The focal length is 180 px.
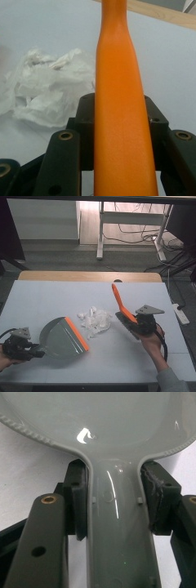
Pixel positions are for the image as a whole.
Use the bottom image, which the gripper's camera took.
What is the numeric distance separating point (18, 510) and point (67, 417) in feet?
0.27

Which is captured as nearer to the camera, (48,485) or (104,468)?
(104,468)

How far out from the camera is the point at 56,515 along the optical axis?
0.225ft

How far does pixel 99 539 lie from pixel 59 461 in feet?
0.28

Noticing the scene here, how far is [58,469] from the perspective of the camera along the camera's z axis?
14.5 cm

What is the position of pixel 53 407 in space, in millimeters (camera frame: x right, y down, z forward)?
(-35, -64, 139)

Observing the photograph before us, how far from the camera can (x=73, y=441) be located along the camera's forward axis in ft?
0.44

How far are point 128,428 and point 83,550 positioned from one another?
0.11 meters

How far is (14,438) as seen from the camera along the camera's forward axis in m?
0.14

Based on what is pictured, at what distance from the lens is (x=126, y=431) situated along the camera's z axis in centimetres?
14.9

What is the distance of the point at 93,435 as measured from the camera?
142mm

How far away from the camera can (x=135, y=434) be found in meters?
0.15

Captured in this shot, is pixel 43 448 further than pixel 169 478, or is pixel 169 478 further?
pixel 43 448

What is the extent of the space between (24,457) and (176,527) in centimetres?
12.1

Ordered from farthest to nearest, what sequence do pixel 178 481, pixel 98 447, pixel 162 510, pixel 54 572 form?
pixel 178 481 > pixel 98 447 > pixel 162 510 > pixel 54 572

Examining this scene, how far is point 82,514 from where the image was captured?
0.09m

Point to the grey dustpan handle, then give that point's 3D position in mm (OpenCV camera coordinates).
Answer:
(118, 527), at (10, 19, 89)

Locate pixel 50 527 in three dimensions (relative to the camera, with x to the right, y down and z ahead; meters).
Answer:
(-0.017, 0.013, 0.063)
